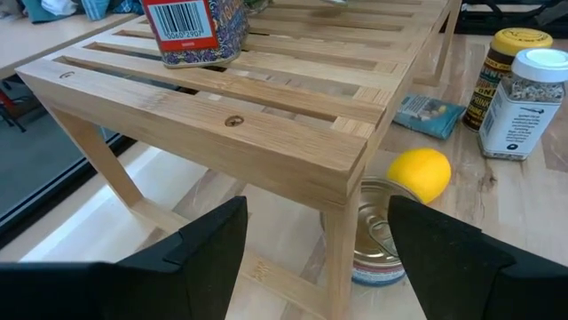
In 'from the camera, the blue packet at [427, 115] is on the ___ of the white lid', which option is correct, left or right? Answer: Left
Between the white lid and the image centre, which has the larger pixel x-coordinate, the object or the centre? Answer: The object
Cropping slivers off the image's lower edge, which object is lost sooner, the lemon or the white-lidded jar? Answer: The lemon
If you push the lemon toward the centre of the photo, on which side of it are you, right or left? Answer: Right
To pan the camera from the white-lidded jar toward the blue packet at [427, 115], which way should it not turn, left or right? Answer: Right
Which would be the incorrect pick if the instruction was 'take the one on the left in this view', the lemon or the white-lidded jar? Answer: The white-lidded jar
